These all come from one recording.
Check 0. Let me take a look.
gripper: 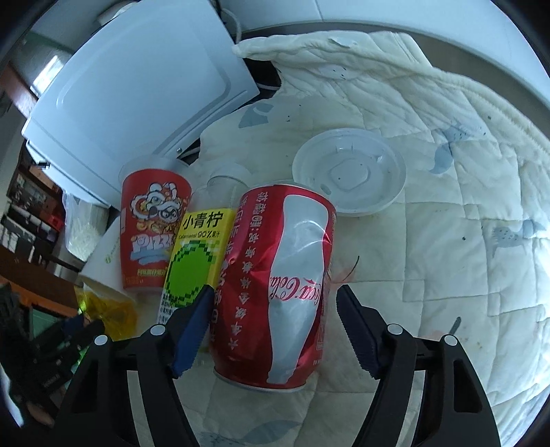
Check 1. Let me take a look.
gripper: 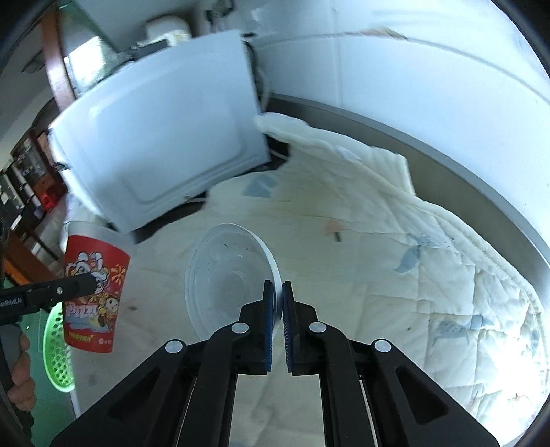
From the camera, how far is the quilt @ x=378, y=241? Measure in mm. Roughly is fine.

About 213 millimetres.

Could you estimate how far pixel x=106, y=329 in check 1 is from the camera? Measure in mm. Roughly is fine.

The depth is 131 millimetres.

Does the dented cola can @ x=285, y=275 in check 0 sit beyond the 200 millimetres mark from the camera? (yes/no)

no

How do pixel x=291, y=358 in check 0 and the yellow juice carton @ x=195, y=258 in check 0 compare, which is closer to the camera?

It's pixel x=291, y=358 in check 0.

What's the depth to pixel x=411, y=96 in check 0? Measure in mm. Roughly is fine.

It's 117 millimetres away.

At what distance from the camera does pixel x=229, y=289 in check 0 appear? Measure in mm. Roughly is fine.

Depth: 100 millimetres.

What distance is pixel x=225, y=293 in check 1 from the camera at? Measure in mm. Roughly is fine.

I'd say 147 millimetres.

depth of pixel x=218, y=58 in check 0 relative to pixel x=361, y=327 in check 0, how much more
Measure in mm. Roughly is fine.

Pixel x=218, y=58 in check 0 is farther by 127 millimetres.

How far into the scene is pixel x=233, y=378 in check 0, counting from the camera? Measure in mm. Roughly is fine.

85 millimetres from the camera.

